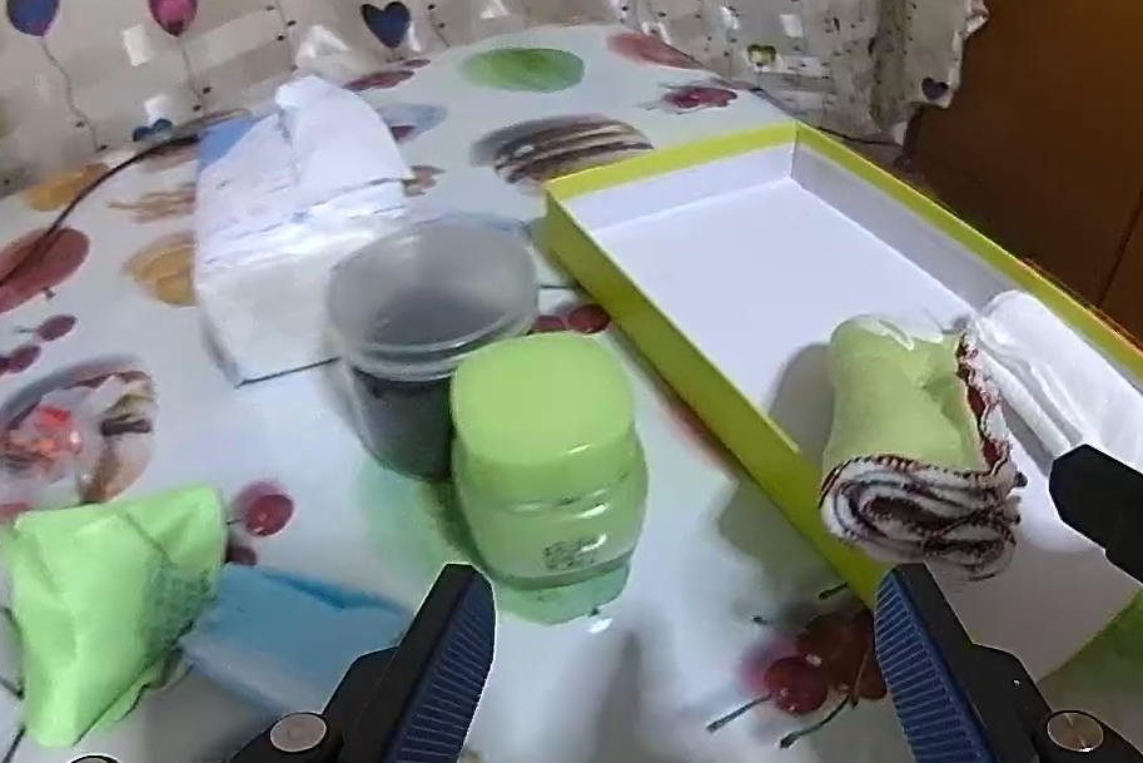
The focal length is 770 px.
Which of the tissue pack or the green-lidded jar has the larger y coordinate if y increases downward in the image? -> the green-lidded jar
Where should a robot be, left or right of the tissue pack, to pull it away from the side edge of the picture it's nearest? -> right
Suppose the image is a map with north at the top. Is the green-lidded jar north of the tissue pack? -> no
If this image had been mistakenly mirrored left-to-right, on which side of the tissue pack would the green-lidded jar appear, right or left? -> left
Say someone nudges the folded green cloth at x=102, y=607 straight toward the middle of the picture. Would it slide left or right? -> right
